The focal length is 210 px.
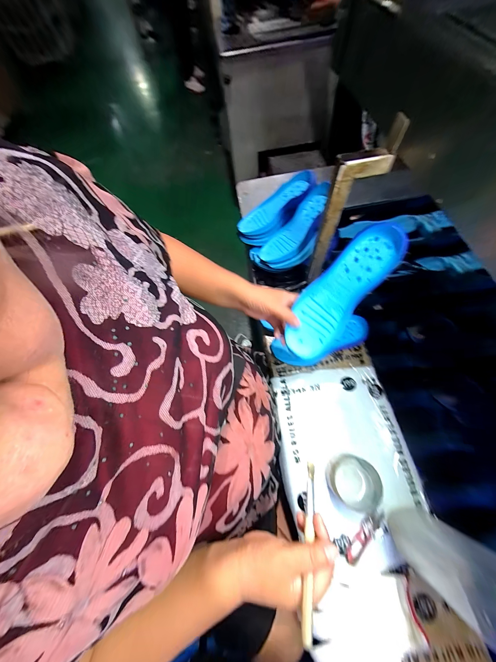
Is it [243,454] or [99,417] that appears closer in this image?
[99,417]

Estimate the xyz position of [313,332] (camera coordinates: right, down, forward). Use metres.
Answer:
(0.115, 0.002, 0.375)

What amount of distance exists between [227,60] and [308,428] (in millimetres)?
1661

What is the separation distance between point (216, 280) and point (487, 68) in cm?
37.5

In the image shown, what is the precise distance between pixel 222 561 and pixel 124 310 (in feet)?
0.99

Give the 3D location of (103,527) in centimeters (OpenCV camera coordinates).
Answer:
(-10.7, 14.6, 15.9)

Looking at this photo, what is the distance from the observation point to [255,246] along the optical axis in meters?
0.64

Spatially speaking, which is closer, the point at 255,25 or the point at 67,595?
the point at 67,595

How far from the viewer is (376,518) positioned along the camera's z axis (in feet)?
1.30

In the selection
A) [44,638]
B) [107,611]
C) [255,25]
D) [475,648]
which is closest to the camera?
[44,638]

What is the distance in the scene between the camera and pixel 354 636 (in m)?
0.34

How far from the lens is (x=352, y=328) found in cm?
53.0

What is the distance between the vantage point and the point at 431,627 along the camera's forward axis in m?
0.34

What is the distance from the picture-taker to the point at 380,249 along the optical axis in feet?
1.06

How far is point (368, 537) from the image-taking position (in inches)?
15.21

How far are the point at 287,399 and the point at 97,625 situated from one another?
400 mm

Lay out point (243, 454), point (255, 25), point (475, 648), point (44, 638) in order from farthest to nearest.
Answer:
point (255, 25) > point (475, 648) > point (243, 454) > point (44, 638)

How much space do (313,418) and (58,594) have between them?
433 mm

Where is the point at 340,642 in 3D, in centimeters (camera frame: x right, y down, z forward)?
(14.4, 48.9, 33.6)

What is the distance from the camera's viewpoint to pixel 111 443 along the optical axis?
0.17m

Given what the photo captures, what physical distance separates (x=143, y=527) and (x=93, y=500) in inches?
1.86

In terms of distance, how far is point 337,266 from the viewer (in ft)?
1.13
